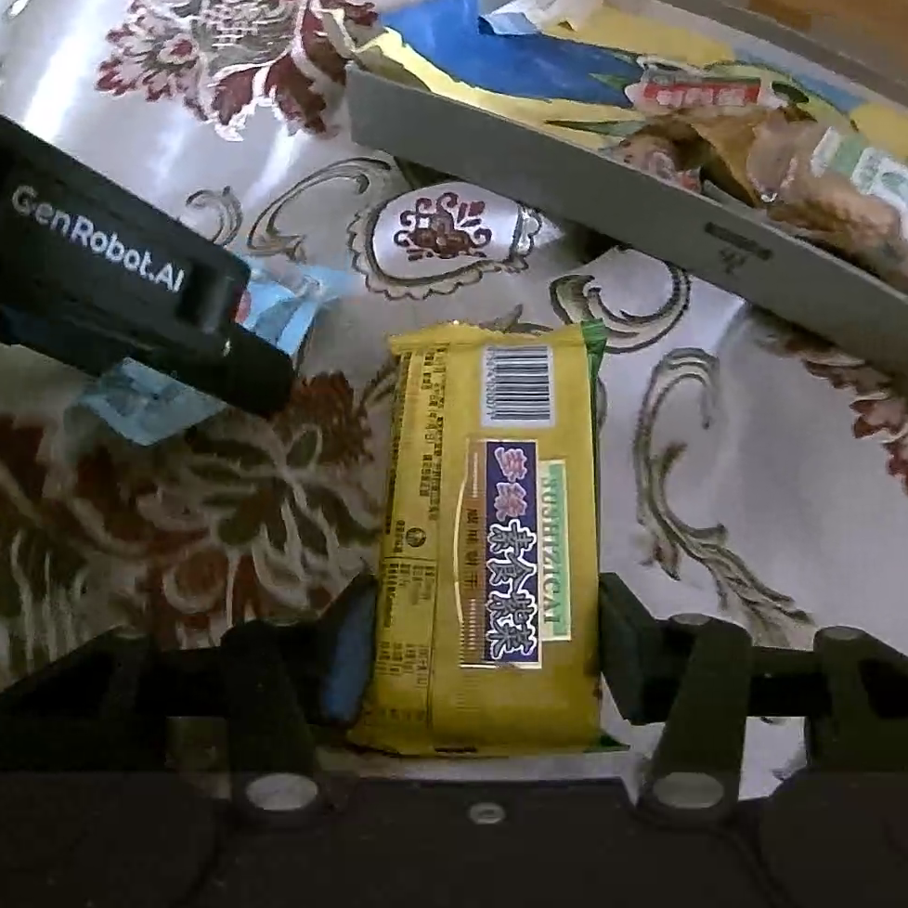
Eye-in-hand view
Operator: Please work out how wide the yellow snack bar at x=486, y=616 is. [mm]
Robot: Roughly 44 millimeters
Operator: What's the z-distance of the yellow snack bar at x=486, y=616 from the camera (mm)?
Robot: Roughly 132 millimeters
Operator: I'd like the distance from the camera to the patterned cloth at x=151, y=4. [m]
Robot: Roughly 0.262 meters
